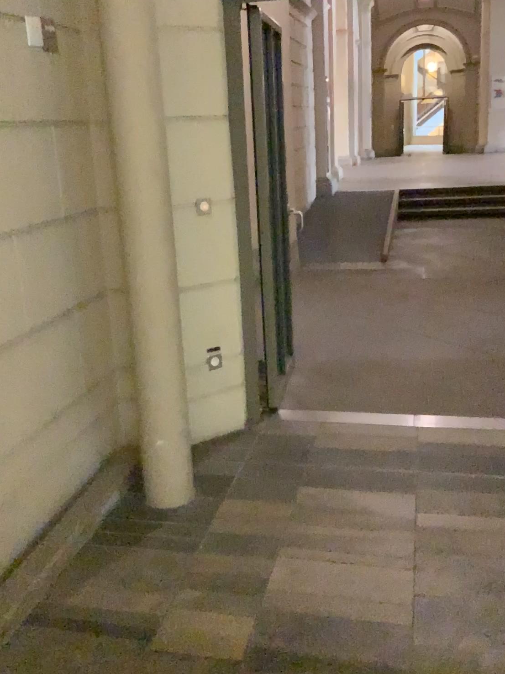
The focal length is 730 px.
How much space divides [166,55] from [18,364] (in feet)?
5.00

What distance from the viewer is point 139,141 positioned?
2758 mm

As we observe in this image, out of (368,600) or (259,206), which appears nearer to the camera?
(368,600)

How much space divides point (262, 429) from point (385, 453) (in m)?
0.70

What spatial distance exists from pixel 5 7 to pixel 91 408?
5.81 feet

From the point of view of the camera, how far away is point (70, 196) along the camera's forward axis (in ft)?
10.4

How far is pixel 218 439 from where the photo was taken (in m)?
3.80

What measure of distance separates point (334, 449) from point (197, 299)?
3.27 ft

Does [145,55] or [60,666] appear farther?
[145,55]

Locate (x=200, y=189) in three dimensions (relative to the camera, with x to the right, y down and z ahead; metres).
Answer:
(-0.25, -0.70, 3.46)

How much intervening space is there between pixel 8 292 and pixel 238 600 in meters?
1.37

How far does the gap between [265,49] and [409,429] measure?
2.14 m

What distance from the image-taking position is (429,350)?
4.89 meters

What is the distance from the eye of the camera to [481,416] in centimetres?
390

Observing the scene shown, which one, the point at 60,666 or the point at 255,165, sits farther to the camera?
the point at 255,165

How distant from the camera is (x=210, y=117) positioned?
3431 millimetres

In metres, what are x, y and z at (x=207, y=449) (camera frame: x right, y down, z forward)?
(-0.23, 0.57, 3.70)

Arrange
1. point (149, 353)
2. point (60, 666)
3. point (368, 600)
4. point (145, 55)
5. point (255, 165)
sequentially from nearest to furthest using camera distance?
1. point (60, 666)
2. point (368, 600)
3. point (145, 55)
4. point (149, 353)
5. point (255, 165)

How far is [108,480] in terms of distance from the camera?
3.43 metres

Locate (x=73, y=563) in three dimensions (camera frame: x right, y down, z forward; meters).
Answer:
(-0.66, 0.84, 2.76)

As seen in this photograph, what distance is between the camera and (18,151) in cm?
275

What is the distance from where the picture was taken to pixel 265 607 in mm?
2482

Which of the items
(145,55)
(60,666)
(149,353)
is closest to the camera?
(60,666)
